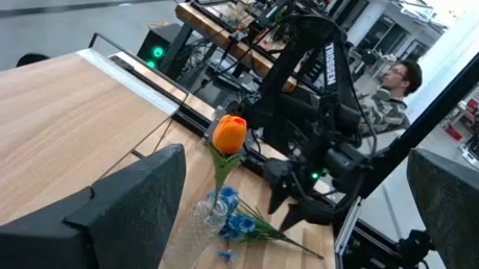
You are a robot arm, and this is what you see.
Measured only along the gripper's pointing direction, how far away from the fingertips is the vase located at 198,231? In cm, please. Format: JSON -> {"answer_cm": 31.5}
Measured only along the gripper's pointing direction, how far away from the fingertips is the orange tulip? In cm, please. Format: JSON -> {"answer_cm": 25.1}
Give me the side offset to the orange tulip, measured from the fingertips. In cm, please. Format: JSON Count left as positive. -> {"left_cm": 5.9}
